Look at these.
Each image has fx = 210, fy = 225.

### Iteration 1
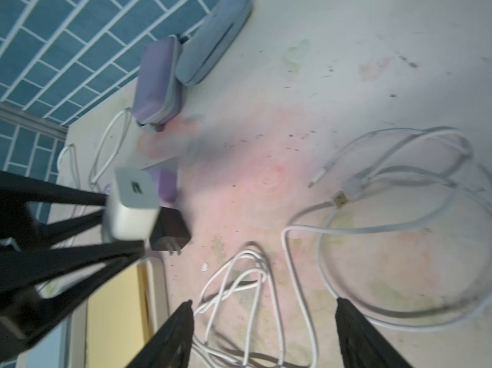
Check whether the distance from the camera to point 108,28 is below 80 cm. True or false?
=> true
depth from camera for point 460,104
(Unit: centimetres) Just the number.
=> 16.7
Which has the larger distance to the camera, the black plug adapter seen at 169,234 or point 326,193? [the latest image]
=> black plug adapter seen at 169,234
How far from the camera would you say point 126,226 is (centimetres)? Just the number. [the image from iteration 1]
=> 13.8

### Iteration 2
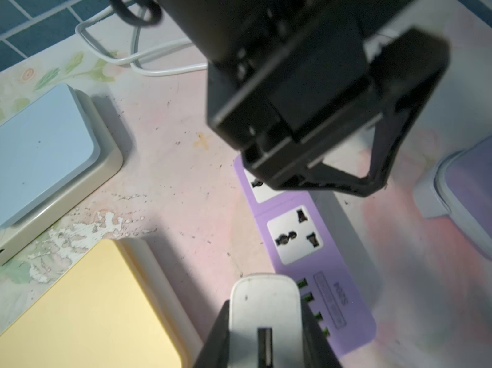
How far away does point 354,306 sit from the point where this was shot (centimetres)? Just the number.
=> 13.5
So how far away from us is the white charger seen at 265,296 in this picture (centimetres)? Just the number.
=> 7.8
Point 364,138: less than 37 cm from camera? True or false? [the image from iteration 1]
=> true
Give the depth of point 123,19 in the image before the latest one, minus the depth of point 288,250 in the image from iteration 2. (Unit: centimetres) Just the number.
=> 25.7
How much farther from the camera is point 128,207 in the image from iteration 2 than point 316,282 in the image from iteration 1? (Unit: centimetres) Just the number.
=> 3.8
